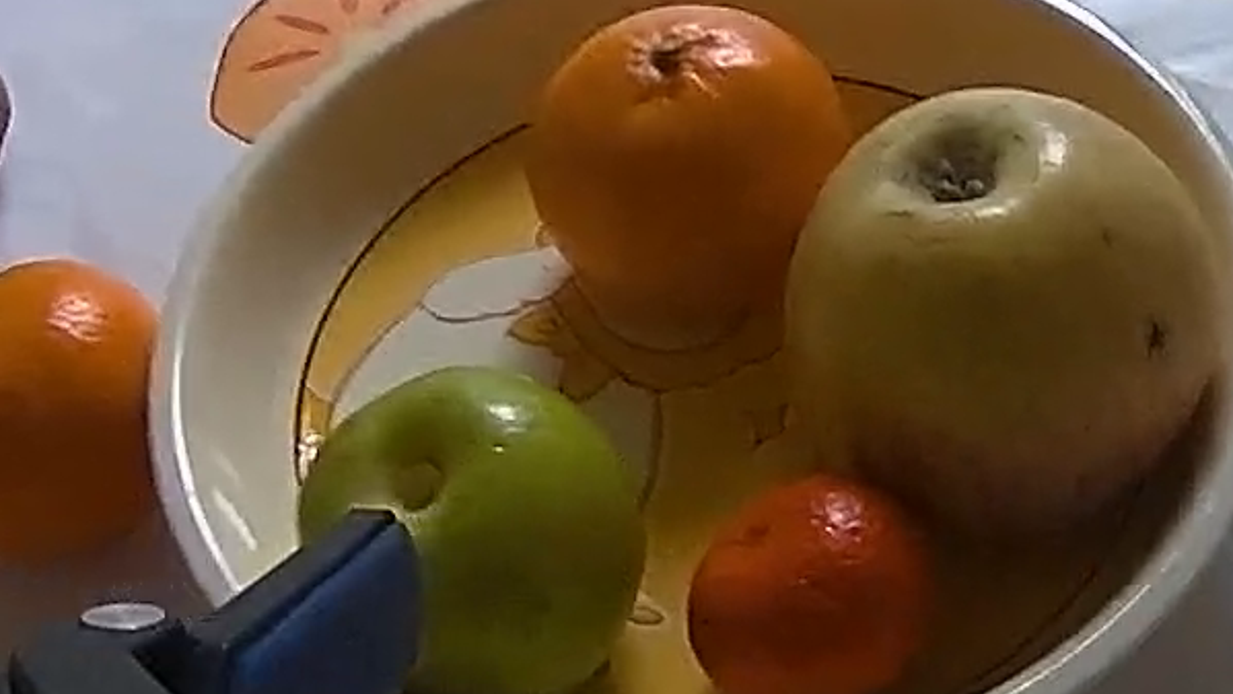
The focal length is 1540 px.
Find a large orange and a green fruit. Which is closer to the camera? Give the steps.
Large orange: at (27, 377), depth ~ 24.3 cm
Green fruit: at (517, 499), depth ~ 21.0 cm
Depths: 21.0 < 24.3
Closer: green fruit
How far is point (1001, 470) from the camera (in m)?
0.23
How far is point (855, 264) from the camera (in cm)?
23.6
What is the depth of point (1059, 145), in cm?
23.5
